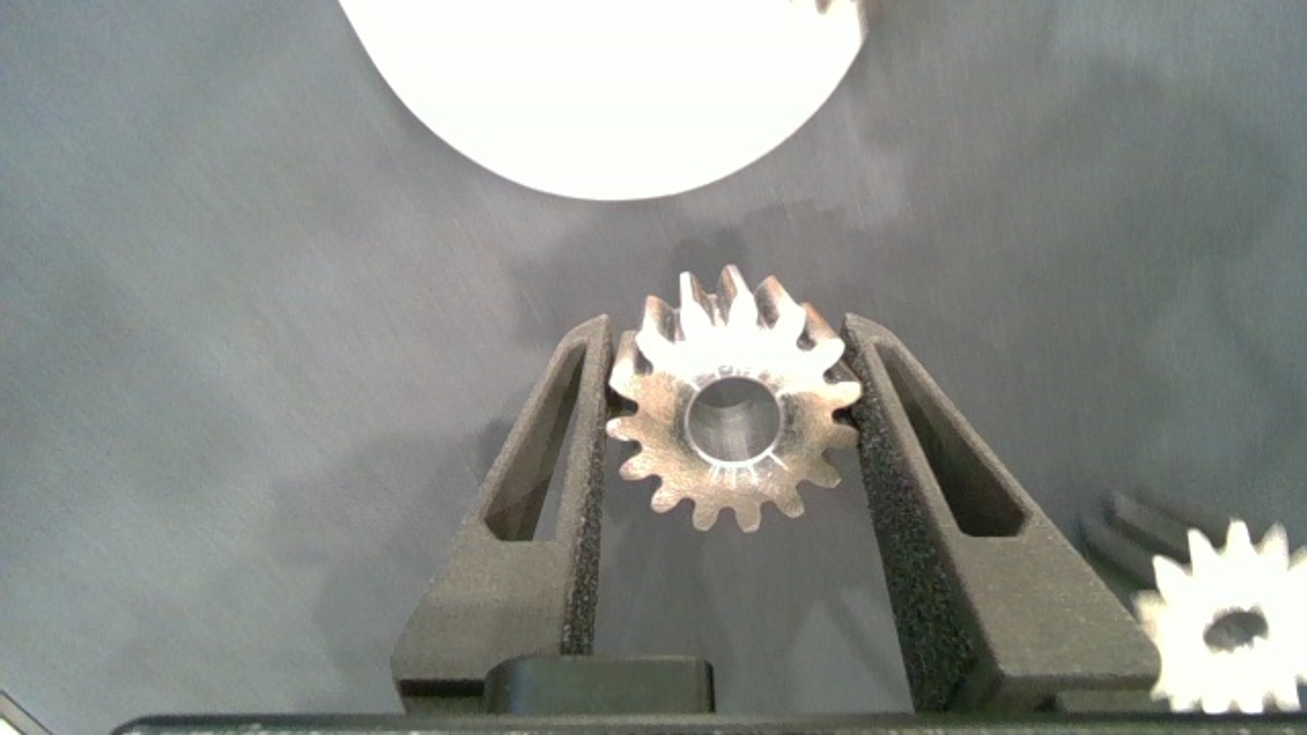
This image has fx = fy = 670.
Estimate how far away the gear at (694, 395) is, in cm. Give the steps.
True size ≈ 3.6 cm
Opposite edges: (614, 389), (844, 408)
Size in pixels = √((844 − 614)² + (408 − 389)²) = 231 px
Depth = focal length × true size / size in pixels = 670 × 3.6 / 231 = 10.4 cm
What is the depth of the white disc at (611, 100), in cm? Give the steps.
True size ≈ 10.7 cm
Opposite edges: (401, 100), (826, 100)
Size in pixels = 826 − 401 = 425 px
Depth = focal length × true size / size in pixels = 670 × 10.7 / 425 = 16.9 cm
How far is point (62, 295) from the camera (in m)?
0.17
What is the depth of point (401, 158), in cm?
16.9
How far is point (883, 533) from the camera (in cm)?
9.6
